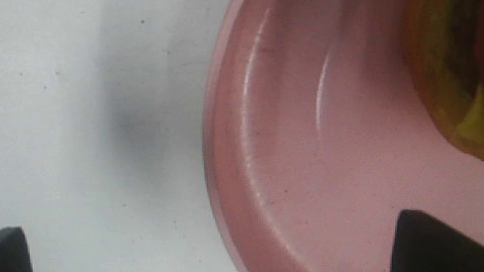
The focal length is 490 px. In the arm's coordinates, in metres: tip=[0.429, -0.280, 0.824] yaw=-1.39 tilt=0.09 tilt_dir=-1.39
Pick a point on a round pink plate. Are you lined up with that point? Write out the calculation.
Round pink plate: at (324, 143)
Spot straight below the gripper: (183, 150)
Gap right in the image ≈ 0.053 m
Gap up in the image ≈ 0.000 m
Image right, in the arm's axes = (cos(yaw), sin(yaw)) = (cos(-1.39), sin(-1.39)) = (0.180, -0.984)
Image up, in the arm's axes = (-sin(yaw), cos(yaw)) = (0.984, 0.180)
Move = gap right · image right + gap up · image up = 0.053 · (0.180, -0.984) + 0.000 · (0.984, 0.180) = (0.010, -0.052) m
Target = tip + move = (0.429, -0.280) + (0.010, -0.052) = (0.439, -0.332) m
Length of the move = √(0.010² + (-0.052)²) = 0.053 m
Lined up (within 0.02 m)? 0.053 ≥ 0.02, so no
